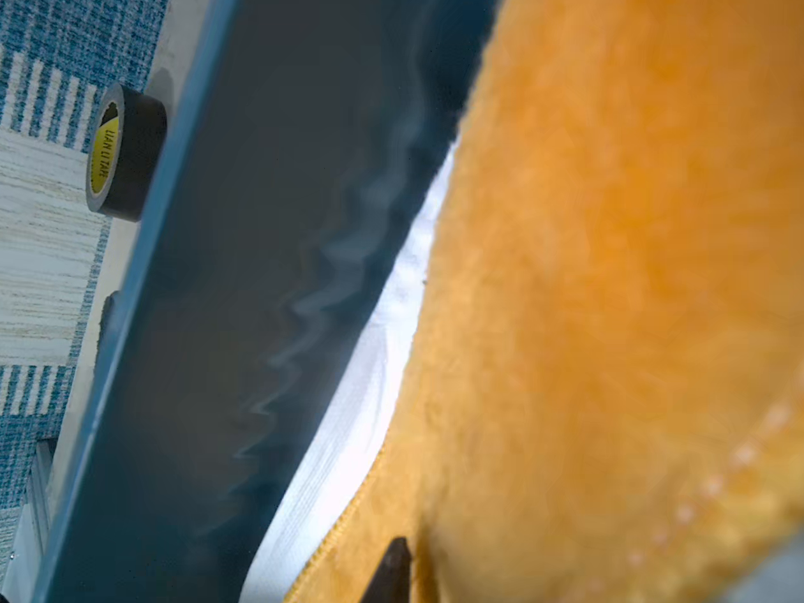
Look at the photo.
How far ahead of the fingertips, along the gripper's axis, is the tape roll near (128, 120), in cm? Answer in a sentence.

For the fingertips to be even with the tape roll near (128, 120), the arm must advance 31.4 centimeters.

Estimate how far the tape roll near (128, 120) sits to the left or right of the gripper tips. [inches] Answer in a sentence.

The left-right offset of the tape roll near (128, 120) with respect to the end effector is 10.5 inches left.

